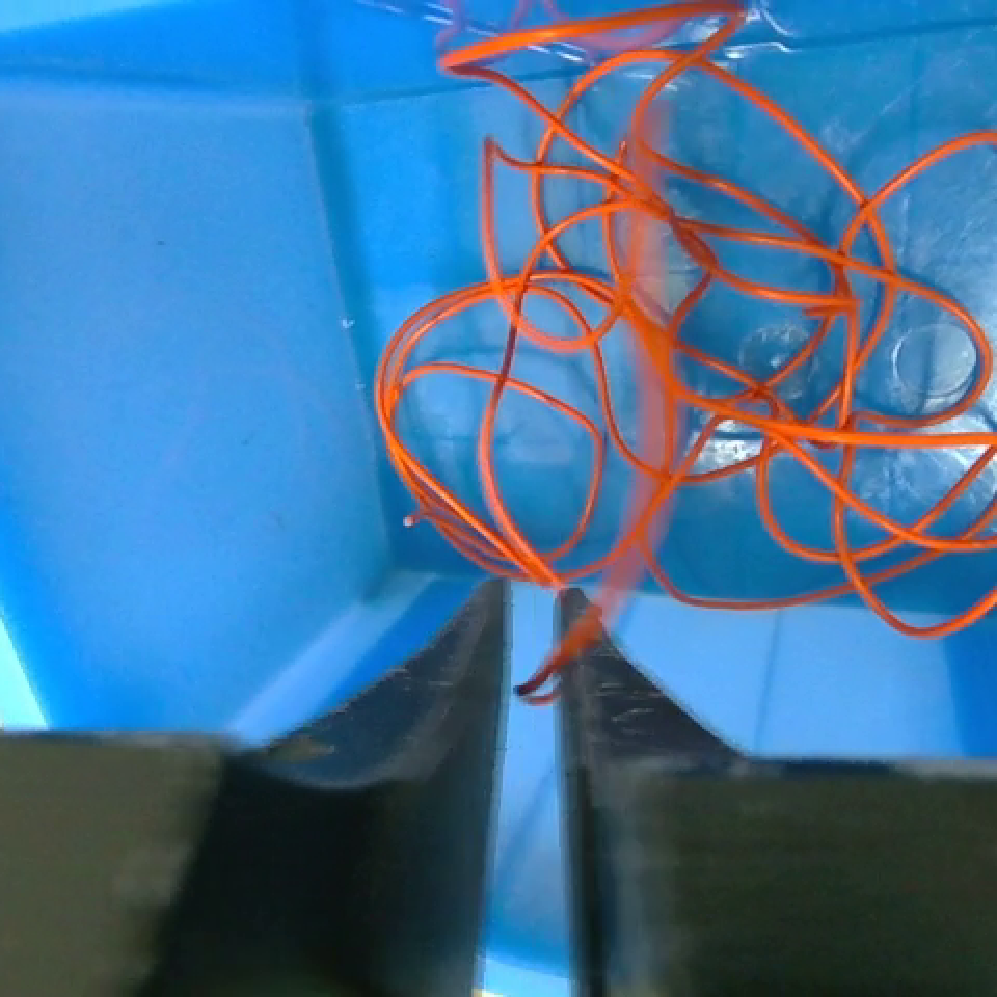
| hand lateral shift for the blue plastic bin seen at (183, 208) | 2.7 in left |
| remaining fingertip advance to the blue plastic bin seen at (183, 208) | 2.5 in |
